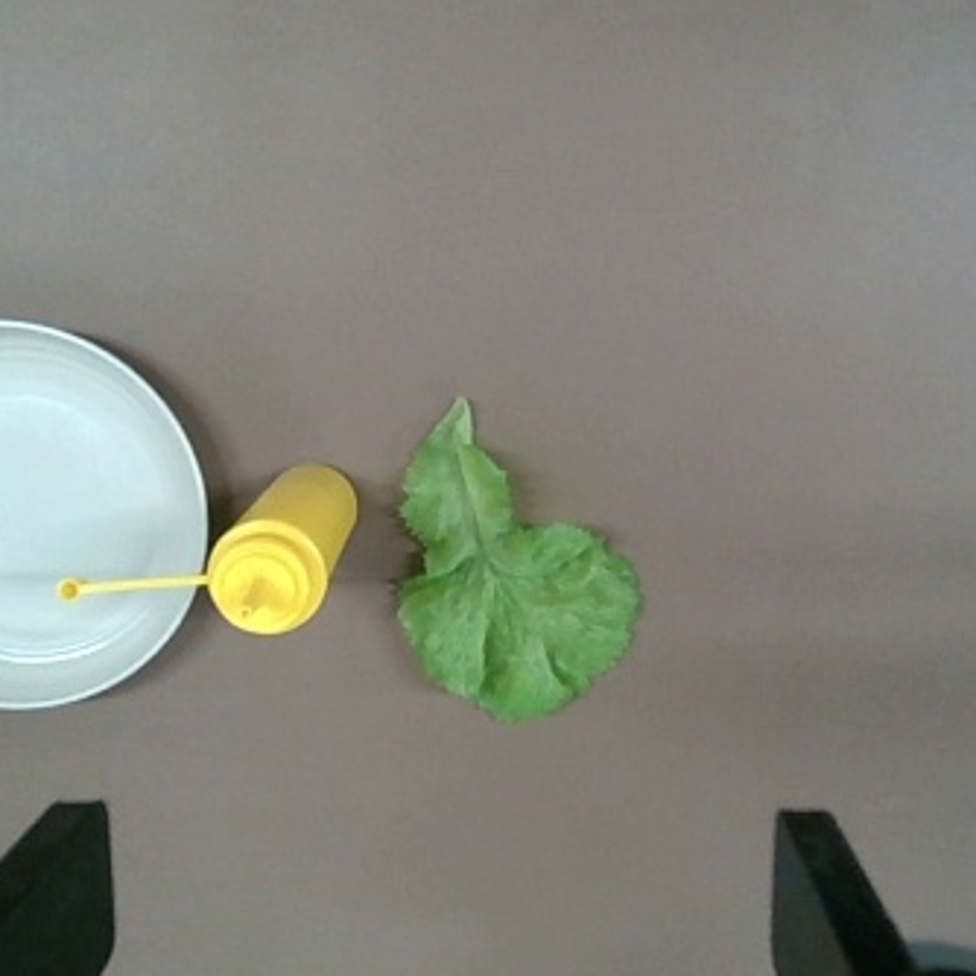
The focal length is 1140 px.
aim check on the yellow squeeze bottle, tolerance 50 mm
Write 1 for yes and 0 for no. 0
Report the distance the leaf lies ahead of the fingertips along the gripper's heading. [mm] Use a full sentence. Ignoring sideways offset, the leaf is ahead of the fingertips along the tool axis by 418 mm.
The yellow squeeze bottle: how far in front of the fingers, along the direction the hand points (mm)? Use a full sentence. Along where the gripper points, the separation between its tips and the yellow squeeze bottle is 278 mm.
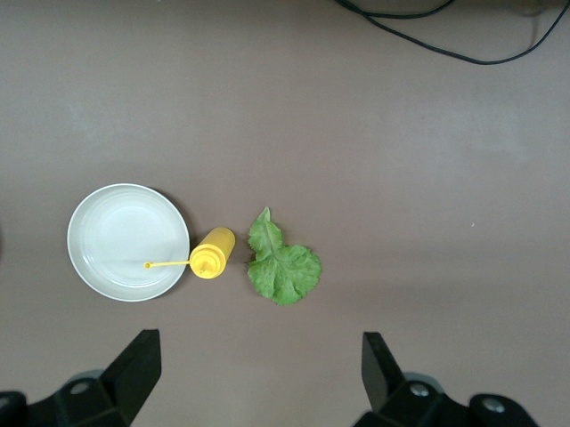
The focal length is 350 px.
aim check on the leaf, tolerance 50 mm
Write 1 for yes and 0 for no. 0
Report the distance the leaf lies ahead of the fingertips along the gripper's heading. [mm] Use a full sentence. Ignoring sideways offset, the leaf is ahead of the fingertips along the tool axis by 419 mm.
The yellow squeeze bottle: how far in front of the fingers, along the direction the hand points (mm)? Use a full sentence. Along where the gripper points, the separation between its tips and the yellow squeeze bottle is 279 mm.
